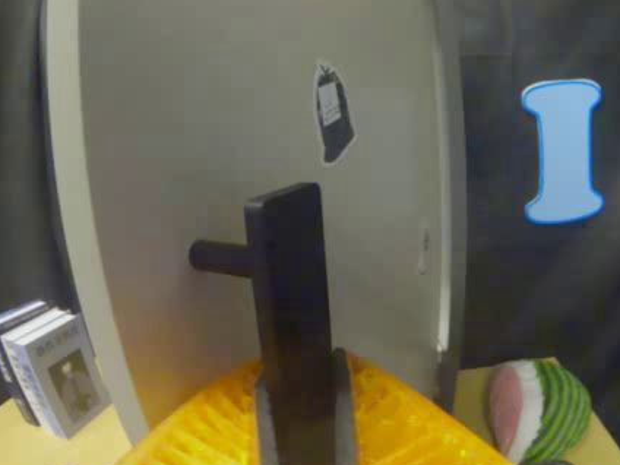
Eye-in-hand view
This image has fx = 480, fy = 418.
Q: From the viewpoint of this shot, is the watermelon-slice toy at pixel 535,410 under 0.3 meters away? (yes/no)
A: no
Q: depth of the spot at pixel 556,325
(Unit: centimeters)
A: 87.5 centimeters
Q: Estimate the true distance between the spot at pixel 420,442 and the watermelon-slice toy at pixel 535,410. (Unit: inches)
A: 24.6 inches
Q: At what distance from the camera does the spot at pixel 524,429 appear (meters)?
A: 0.590 meters
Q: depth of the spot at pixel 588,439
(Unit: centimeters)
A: 58.8 centimeters
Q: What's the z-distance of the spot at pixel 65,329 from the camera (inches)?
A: 28.1 inches
